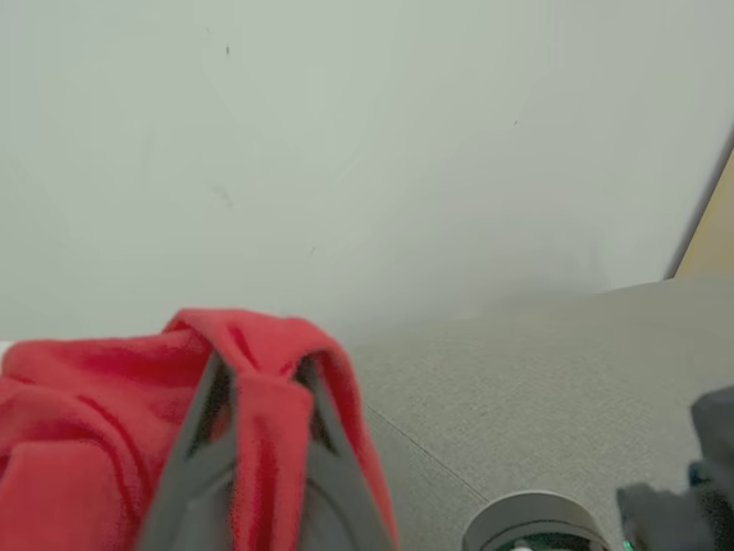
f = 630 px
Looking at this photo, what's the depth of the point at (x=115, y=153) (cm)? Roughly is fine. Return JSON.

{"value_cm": 62}

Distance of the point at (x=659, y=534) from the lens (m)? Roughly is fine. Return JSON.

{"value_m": 0.12}

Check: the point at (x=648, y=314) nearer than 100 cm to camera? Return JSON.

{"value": true}

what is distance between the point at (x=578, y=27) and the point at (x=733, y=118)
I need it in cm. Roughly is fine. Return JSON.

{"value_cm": 80}

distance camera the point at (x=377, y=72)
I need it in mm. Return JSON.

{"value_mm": 835}

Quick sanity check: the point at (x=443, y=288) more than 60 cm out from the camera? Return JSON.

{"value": true}

